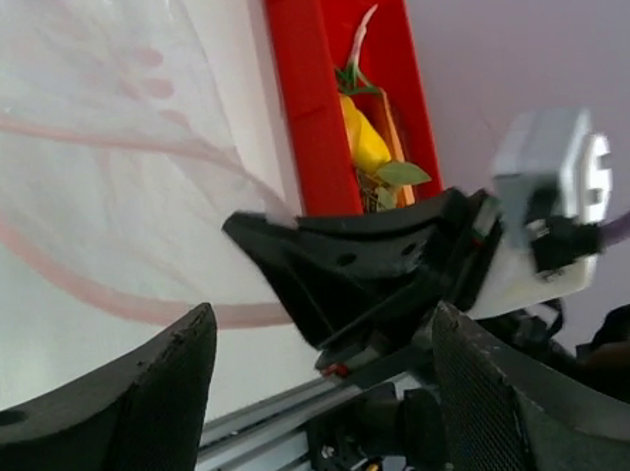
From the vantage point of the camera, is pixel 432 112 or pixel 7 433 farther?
pixel 432 112

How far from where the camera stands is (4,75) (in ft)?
1.194

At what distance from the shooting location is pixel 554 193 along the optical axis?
164mm

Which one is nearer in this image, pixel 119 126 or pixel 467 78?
pixel 119 126

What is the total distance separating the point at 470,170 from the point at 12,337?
2.403 ft

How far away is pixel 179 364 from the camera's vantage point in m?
0.110

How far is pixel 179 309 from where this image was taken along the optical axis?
45.3cm

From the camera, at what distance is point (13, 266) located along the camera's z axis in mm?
347

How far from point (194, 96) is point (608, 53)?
2.025 ft

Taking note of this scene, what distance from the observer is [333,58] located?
2.542 ft

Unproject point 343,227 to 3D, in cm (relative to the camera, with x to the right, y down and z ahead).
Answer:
(1.2, -0.4, 24.8)

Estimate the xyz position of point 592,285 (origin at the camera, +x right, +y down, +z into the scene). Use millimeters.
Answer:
(407, 72, 796)

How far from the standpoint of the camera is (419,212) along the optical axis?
0.777 feet

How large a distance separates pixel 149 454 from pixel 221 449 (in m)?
0.410

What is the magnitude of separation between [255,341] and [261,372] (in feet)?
0.102

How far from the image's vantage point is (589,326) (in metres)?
0.799

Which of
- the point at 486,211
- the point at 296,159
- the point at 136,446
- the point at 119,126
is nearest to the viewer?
the point at 136,446

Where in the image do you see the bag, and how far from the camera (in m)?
(55, 86), 0.394 m
